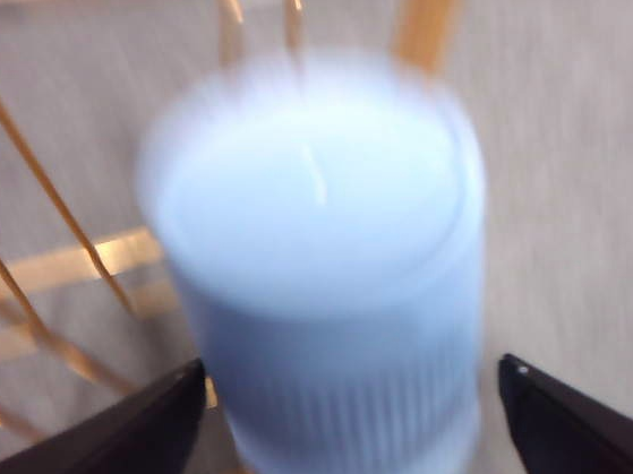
Sideways adjustment for the cup?
Answer:
Left by 5 mm.
Give me the range from the camera to the cup.
Answer:
~89 mm.
vertical distance from gripper axis to the cup (end-effector frame)?
Answer:
Up by 39 mm.
